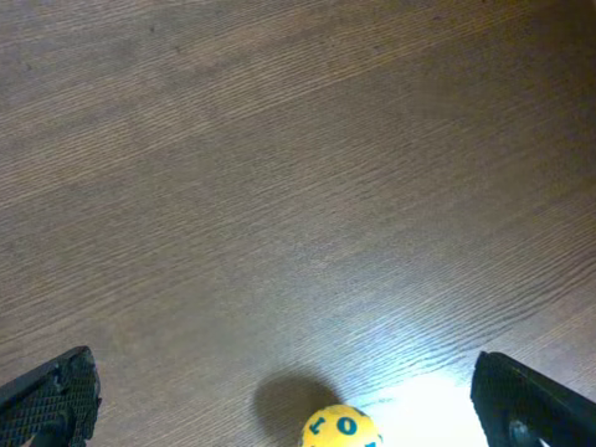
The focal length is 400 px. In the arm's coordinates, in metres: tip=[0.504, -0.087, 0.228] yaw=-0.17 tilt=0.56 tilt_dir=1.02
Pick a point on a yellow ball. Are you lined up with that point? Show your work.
Yellow ball: pixel (339, 427)
Where the gripper would land: (224, 289)
Error right in the picture ≈ 0.079 m
Error up in the picture ≈ -0.093 m
Picture right, in the arm's axes = (cos(yaw), sin(yaw)) = (cos(-0.17), sin(-0.17)) = (0.986, -0.169)
Picture up, in the arm's axes = (-sin(yaw), cos(yaw)) = (0.169, 0.986)
Move = error right × picture right + error up × picture up = 0.079 × (0.986, -0.169) + (-0.093) × (0.169, 0.986) = (0.062, -0.105) m
Goal = tip + move = (0.504, -0.087) + (0.062, -0.105) = (0.566, -0.192) m
Distance to move = √(0.062² + (-0.105)²) = 0.122 m
Lined up (within 0.02 m)? 0.122 ≥ 0.02, so no
